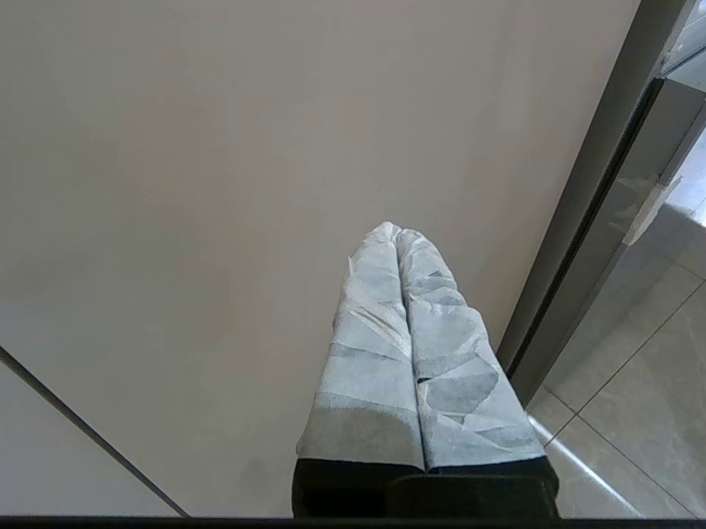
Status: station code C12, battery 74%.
I'm wondering how far the cabinet panel located at x=177, y=184 is from point x=642, y=305.
It comes to 1311 mm.

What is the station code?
It's C12.

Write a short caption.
A gripper with wrapped white fingers points toward a plain beige surface.

Determine whether the cabinet panel located at x=177, y=184 is positioned farther from the camera than point x=689, y=481.
no

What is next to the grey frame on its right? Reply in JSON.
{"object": "tiled floor", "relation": "next to", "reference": "grey frame"}

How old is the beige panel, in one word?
Unknown

